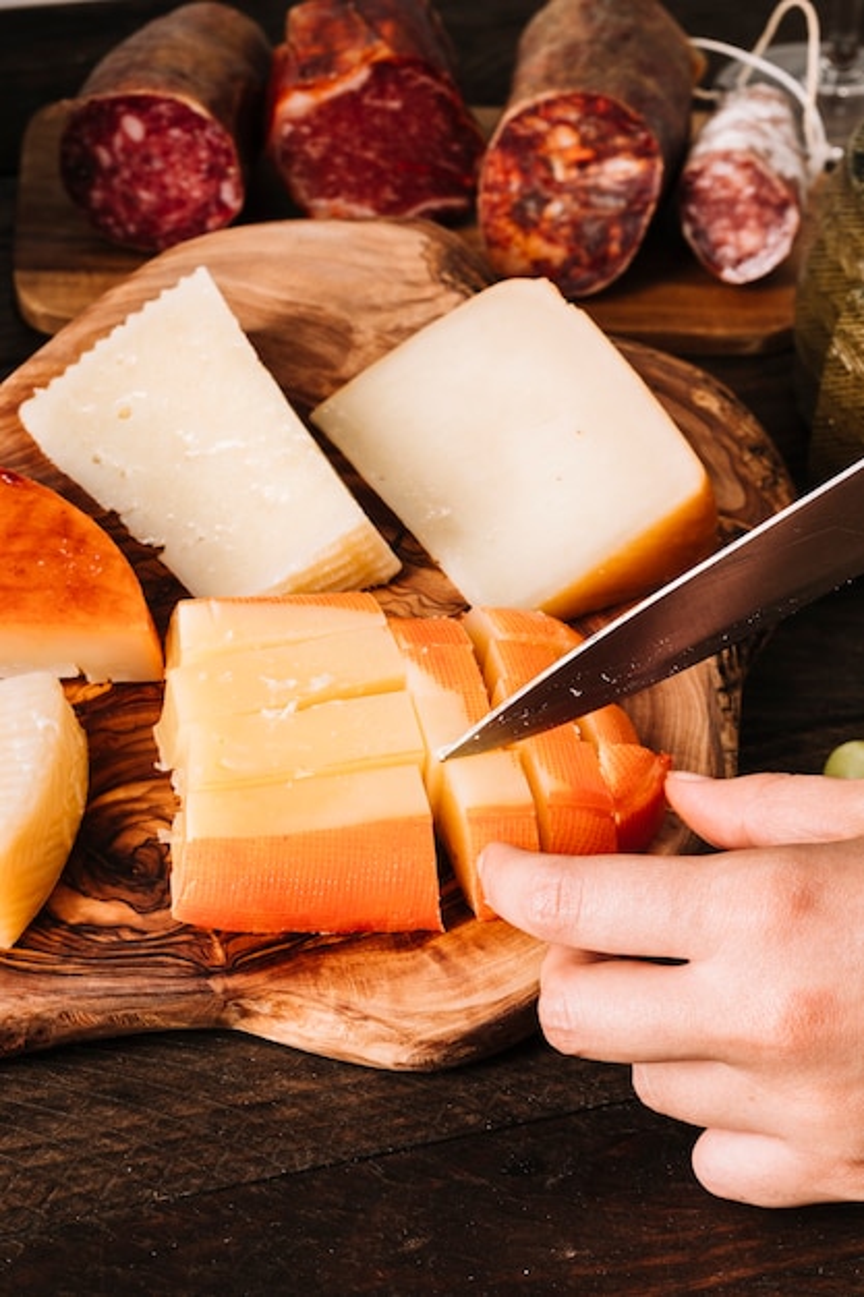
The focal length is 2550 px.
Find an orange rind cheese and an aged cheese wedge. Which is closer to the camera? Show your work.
Orange rind cheese: pixel (371, 765), depth ≈ 54.8 cm
Aged cheese wedge: pixel (525, 454), depth ≈ 62.4 cm
Depths: 54.8 < 62.4
Closer to the camera: orange rind cheese
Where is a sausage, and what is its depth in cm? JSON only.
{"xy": [744, 185], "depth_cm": 69.1}
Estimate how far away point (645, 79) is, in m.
0.690
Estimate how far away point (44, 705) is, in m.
0.555
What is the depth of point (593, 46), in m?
0.693
